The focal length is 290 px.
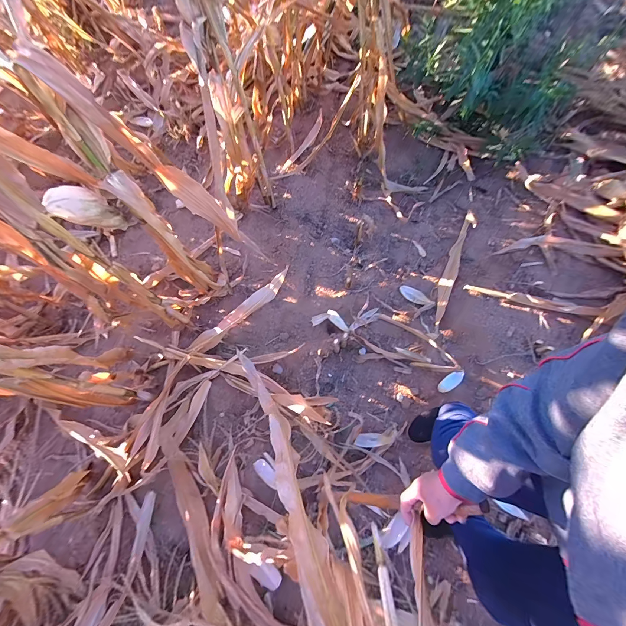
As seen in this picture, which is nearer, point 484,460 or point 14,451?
point 484,460

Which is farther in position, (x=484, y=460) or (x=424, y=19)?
(x=424, y=19)

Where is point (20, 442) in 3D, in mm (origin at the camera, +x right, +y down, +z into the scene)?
(-1200, 529, 1189)

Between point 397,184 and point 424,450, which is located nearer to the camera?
point 424,450

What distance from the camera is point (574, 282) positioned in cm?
125.6

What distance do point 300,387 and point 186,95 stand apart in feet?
6.958

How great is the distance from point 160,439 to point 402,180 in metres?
1.732

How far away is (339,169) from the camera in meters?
1.720

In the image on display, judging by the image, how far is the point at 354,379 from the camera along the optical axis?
120.7cm

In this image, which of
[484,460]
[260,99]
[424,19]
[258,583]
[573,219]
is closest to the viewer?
[484,460]

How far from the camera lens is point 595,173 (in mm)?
1390

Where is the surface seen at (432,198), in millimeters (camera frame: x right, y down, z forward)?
(650, -626, 1581)

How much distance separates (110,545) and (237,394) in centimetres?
68.6

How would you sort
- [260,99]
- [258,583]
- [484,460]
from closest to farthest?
1. [484,460]
2. [258,583]
3. [260,99]

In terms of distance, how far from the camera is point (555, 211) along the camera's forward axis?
1.377 m

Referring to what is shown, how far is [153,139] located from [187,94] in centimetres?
38.8

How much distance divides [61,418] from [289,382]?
93.6 centimetres

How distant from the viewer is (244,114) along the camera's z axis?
1130 mm

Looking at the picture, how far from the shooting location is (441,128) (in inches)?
64.41

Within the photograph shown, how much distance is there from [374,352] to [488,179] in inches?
46.40

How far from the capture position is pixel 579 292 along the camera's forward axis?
1241 mm

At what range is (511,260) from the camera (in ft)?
4.282

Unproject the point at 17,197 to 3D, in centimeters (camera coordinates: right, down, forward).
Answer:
(-58.3, -22.8, 57.3)
